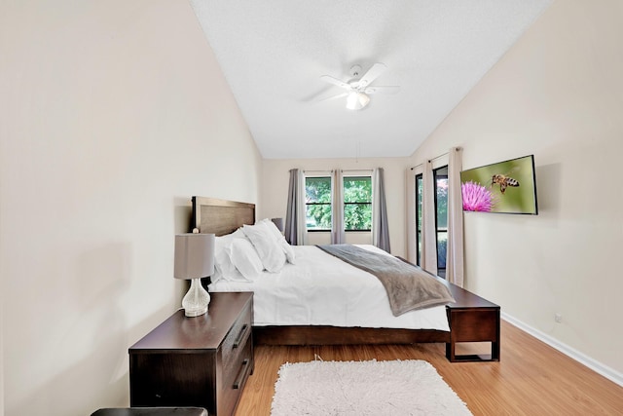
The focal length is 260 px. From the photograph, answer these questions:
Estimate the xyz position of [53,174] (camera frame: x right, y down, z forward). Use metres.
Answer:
(-0.94, -0.12, 0.93)

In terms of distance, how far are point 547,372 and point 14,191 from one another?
10.3 ft

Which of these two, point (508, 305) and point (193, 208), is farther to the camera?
point (508, 305)

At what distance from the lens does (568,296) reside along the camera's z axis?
7.00 feet

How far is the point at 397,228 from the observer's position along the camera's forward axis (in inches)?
206

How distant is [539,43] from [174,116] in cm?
320

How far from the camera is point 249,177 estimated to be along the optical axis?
13.6 ft

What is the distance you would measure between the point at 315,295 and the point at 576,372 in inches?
77.8

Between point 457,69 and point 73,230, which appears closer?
point 73,230

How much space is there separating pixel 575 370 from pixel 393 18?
10.3 ft

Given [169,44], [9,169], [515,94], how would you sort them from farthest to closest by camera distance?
[515,94], [169,44], [9,169]

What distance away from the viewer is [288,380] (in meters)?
1.79

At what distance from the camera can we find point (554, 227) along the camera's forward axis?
2.26 m

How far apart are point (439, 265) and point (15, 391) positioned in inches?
193

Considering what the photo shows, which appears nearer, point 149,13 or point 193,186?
point 149,13

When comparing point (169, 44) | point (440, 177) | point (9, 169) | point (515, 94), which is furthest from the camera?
point (440, 177)

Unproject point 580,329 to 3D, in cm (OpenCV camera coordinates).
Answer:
(212, 96, 202)

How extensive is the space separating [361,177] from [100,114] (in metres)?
4.65

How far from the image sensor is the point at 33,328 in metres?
0.86

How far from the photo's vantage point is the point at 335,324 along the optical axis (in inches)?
78.9

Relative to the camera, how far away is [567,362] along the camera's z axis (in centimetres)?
199

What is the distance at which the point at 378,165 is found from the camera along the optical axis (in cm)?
524

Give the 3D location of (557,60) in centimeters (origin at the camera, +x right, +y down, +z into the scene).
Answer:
(208, -125, 217)
